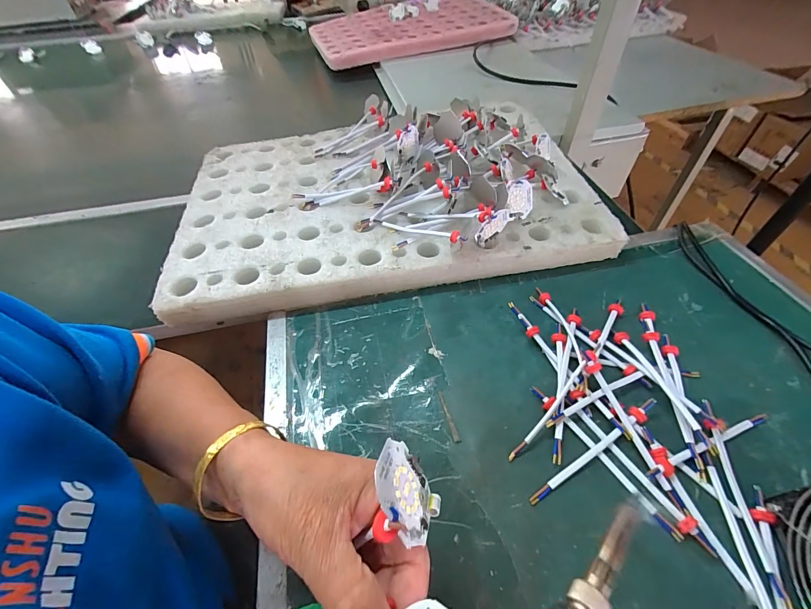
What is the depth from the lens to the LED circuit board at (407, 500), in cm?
18.2
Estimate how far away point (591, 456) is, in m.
0.28
